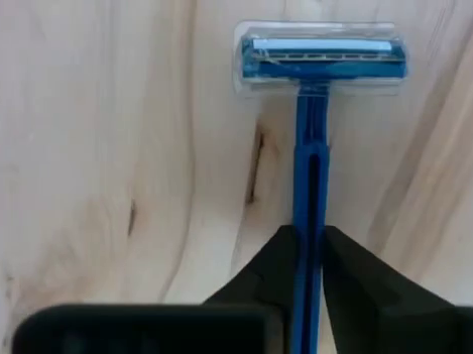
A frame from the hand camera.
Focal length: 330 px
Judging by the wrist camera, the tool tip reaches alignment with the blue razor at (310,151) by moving up.
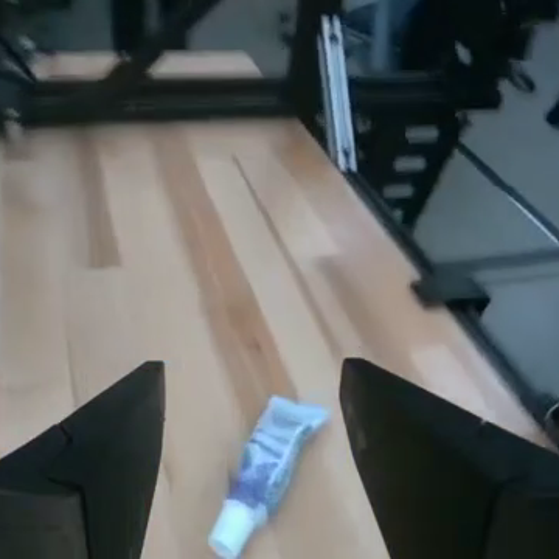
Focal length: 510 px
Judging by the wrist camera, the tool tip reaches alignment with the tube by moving down.
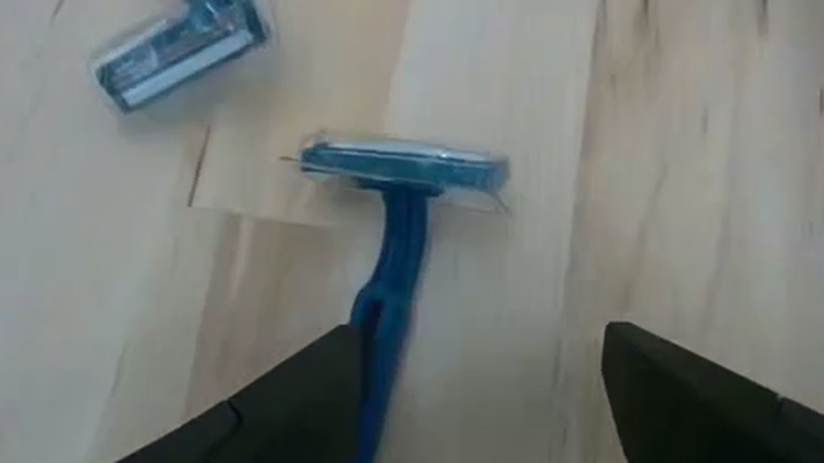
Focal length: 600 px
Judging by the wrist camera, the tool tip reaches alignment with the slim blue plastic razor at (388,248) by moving up.
